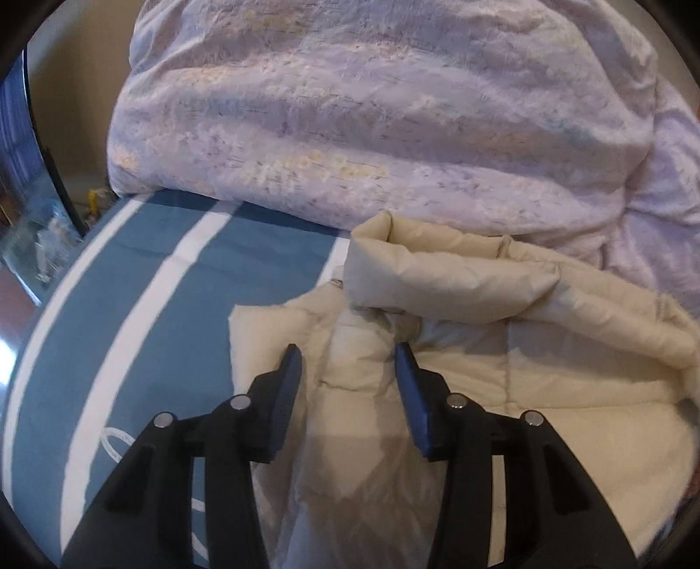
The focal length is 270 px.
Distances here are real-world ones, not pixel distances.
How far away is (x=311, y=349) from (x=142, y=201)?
27.7 centimetres

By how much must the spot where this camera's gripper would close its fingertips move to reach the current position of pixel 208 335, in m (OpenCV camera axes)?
(-0.093, -0.003, 0.029)

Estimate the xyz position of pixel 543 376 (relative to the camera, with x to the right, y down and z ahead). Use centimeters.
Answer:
(10.9, 5.0, 11.6)

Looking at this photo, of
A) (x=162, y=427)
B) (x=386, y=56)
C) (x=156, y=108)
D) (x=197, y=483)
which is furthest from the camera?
(x=156, y=108)

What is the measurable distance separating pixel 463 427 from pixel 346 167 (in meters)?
0.19

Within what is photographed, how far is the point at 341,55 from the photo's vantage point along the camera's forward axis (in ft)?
0.48

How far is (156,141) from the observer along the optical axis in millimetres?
182

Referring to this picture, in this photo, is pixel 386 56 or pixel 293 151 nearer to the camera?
pixel 386 56

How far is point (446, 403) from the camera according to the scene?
0.08 meters

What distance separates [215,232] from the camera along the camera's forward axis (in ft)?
0.70

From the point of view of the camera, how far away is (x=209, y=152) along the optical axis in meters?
0.19

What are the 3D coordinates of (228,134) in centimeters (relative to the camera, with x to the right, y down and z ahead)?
(-10.0, -12.7, 18.3)

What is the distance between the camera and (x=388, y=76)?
149 mm

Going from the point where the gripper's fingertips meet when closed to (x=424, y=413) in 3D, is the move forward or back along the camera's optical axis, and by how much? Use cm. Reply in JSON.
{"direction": "back", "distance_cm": 5.4}

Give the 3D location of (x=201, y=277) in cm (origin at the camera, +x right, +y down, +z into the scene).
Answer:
(-11.3, -0.7, 18.4)

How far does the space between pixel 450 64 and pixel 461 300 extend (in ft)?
0.55

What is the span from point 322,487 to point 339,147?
0.22 metres

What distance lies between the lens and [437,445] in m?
0.07

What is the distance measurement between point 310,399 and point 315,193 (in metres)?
0.15

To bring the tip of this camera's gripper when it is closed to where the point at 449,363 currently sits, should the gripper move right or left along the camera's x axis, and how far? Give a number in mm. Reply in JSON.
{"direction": "right", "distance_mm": 53}

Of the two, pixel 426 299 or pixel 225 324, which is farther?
pixel 225 324

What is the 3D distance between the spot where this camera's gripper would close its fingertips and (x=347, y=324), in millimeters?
16

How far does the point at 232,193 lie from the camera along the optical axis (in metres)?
0.21

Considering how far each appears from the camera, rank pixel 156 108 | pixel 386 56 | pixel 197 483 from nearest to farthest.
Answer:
pixel 197 483
pixel 386 56
pixel 156 108

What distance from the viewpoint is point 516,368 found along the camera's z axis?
0.402ft

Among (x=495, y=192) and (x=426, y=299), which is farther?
(x=495, y=192)

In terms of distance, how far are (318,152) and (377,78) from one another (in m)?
0.07
